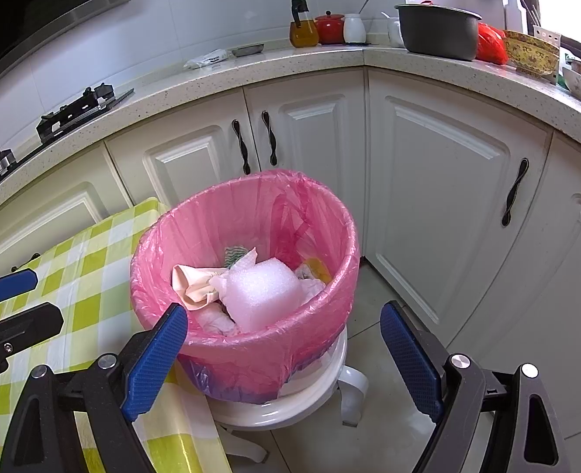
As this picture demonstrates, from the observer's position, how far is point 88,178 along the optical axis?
42.6cm

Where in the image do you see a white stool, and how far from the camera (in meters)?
(282, 409), 0.316 meters

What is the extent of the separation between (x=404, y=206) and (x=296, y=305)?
486mm

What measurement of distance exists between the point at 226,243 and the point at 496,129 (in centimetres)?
46.7

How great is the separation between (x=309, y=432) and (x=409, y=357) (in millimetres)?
755

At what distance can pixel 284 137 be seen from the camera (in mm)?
572

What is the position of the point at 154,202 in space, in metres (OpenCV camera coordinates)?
(-0.271, -0.068, 0.487)

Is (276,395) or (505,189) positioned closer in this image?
(276,395)

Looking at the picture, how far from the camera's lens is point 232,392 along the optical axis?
22.5cm

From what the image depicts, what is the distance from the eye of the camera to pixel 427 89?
1.328 feet

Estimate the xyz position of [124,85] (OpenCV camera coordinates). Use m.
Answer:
(-0.616, -0.565, 0.751)

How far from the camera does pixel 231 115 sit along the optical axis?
493mm

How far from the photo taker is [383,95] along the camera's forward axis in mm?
531

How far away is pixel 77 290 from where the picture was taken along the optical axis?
33.1cm

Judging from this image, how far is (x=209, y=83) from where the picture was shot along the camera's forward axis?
0.41m

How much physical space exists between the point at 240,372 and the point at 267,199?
0.23 meters

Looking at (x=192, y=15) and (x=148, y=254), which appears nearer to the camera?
(x=148, y=254)

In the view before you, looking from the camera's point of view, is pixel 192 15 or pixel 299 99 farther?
pixel 192 15
